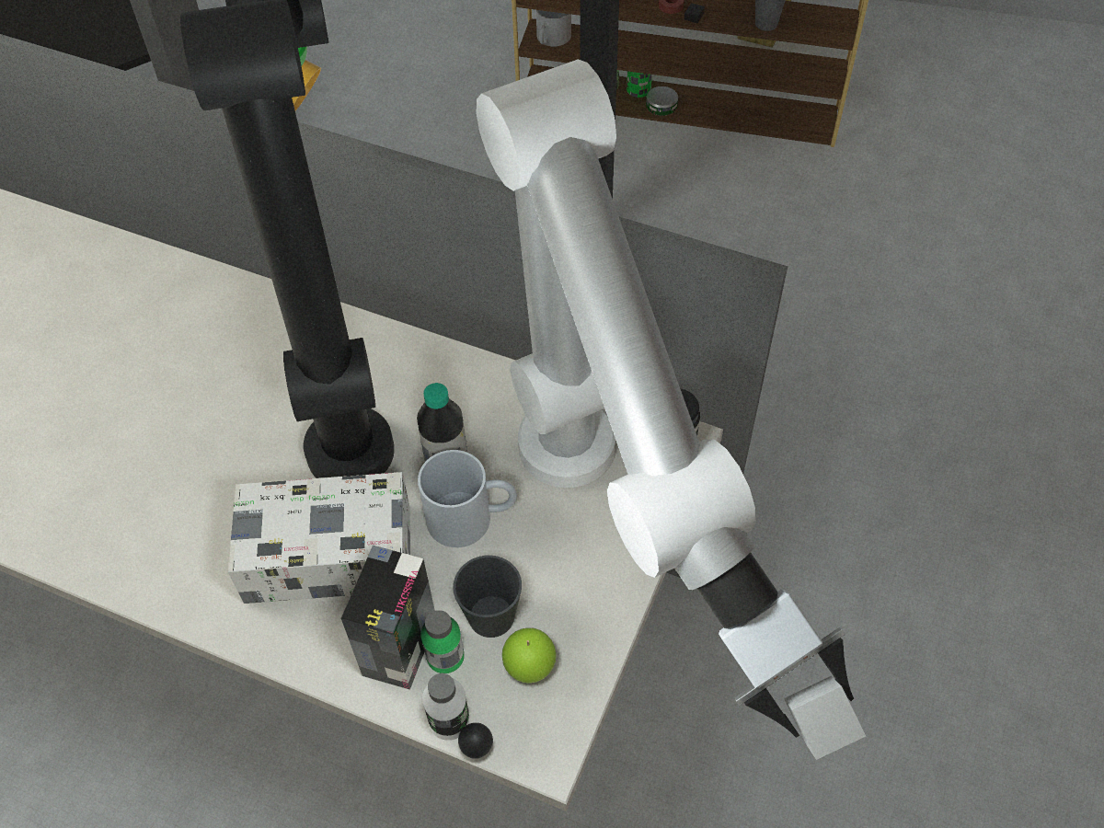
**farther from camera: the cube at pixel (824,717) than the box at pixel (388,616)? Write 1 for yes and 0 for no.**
0

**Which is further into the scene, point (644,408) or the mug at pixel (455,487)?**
mug at pixel (455,487)

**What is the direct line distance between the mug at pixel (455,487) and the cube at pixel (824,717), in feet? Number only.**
2.0

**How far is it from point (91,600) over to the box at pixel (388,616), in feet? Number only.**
1.5

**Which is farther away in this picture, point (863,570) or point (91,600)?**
point (863,570)

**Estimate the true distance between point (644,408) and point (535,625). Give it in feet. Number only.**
1.5

